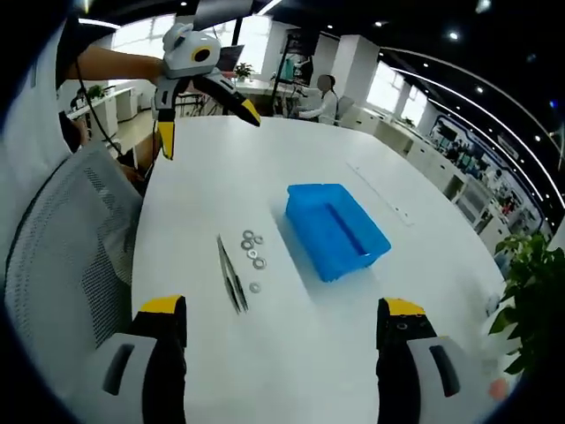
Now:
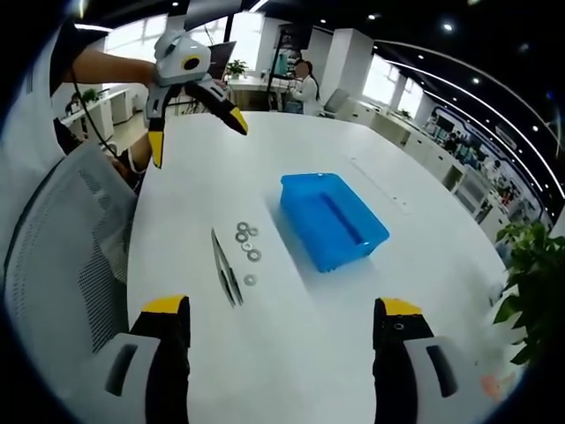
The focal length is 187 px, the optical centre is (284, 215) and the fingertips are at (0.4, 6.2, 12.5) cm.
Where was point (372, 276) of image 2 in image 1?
[373, 286]
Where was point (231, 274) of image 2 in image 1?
[237, 282]
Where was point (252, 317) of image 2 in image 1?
[255, 324]
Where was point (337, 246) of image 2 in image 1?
[340, 256]
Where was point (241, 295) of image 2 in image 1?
[246, 302]
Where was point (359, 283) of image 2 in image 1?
[360, 294]
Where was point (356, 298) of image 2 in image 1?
[357, 309]
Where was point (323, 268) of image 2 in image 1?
[326, 277]
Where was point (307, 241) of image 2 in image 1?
[311, 251]
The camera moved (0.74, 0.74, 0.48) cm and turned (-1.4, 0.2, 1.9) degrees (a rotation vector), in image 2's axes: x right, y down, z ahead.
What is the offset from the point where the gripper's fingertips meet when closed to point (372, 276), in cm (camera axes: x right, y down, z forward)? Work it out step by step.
Same point in image 1: (373, 286)
Lens distortion: too large to triangulate
Depth by eye: about 25.7 cm
Right of the camera: about 13.7 cm
Down from the camera: about 9.4 cm
Offset = (right, down, depth) - fingertips = (13.7, 9.4, 25.7) - (0.4, 6.2, 12.5) = (13.3, 3.2, 13.2) cm
Between the fingers? no
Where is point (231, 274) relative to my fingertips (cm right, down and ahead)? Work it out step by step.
Same point in image 1: (237, 282)
Lens distortion: small
Without the rotation = (237, 282) rotated by (1.4, -0.2, -1.9) degrees = (239, 278)
Parallax in x = 239 - 231 = 8 px, too small to triangulate
Depth by eye: about 22.0 cm
Right of the camera: about -6.6 cm
Down from the camera: about 7.4 cm
Offset = (right, down, depth) - fingertips = (-6.6, 7.4, 22.0) - (0.4, 6.2, 12.5) = (-7.0, 1.2, 9.5) cm
Between the fingers? no
